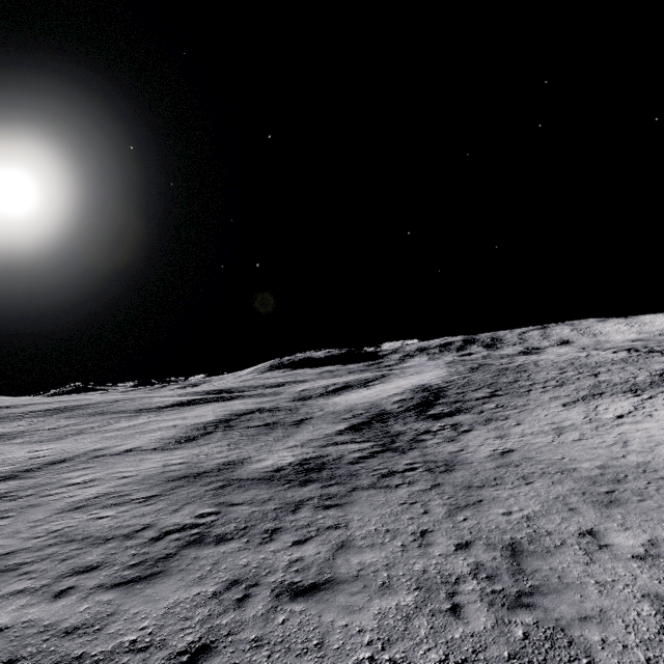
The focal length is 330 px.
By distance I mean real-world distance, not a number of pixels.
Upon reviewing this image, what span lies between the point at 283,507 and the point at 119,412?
43458mm

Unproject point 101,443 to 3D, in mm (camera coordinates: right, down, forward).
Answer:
(-17079, 8251, 24562)

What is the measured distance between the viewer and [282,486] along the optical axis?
43.1ft

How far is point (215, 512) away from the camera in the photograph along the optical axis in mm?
10938

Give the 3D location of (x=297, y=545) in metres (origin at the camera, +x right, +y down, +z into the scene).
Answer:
(-0.91, 5.56, 8.66)

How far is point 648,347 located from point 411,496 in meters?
53.7

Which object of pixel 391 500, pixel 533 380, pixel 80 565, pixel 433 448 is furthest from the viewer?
pixel 533 380

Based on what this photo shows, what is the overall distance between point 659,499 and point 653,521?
1.65 metres

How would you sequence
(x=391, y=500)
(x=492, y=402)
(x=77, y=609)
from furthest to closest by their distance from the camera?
(x=492, y=402) → (x=391, y=500) → (x=77, y=609)

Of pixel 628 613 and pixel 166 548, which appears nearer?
pixel 628 613

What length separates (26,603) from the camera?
274 inches

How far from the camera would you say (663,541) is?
25.5 ft

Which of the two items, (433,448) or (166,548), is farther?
(433,448)

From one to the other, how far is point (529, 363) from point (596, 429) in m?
29.1

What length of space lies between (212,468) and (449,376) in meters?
33.4

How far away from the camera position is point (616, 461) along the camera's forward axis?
13.0 m

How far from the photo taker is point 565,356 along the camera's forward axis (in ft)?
156

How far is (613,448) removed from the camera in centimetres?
1448

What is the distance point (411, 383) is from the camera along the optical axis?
4150 centimetres

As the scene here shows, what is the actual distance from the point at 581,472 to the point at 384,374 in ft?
155

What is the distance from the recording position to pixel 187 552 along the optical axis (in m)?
8.57

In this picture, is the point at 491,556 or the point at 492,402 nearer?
the point at 491,556

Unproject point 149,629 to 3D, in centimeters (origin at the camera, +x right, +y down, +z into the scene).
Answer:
(-332, 542, 605)
